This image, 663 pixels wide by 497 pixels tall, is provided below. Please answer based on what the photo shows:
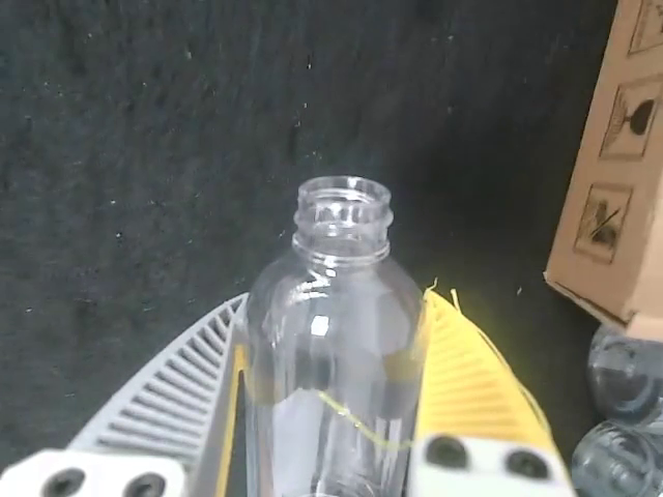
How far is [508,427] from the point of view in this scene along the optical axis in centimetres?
8.4

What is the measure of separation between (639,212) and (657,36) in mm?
48

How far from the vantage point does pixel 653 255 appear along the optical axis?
4.88 inches

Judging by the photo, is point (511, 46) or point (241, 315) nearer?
point (241, 315)

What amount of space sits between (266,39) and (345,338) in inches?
4.26

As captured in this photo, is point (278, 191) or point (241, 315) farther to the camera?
point (278, 191)

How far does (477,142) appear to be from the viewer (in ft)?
0.55

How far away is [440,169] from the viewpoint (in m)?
0.17

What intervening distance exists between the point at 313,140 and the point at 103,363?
0.12 m

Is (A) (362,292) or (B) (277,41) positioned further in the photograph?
(B) (277,41)

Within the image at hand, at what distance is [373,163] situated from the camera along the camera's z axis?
16.9 centimetres

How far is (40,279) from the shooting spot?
0.18m

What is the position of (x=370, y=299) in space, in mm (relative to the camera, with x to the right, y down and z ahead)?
(12, 13, 106)

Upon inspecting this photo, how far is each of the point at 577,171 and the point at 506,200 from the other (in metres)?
0.03

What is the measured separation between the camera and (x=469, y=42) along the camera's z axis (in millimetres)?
160

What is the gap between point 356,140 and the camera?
167 millimetres

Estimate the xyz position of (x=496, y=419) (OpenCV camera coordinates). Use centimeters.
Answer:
(3.2, 3.2, 8.6)

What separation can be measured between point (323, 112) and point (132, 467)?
0.13 m

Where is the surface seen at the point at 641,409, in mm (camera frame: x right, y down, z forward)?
(105, 55, 154)

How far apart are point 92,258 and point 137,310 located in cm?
2.5

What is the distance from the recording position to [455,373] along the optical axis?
9.9 centimetres
